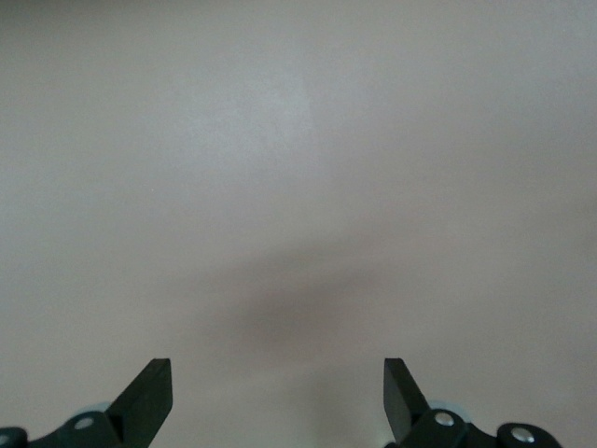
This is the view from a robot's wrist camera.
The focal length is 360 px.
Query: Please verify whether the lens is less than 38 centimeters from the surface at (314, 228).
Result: no
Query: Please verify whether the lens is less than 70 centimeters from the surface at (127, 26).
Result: yes
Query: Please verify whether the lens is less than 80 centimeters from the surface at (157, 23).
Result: yes
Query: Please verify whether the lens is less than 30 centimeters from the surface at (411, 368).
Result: no
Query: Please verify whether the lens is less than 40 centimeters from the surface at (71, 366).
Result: no
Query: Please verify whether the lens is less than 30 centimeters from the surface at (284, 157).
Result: no
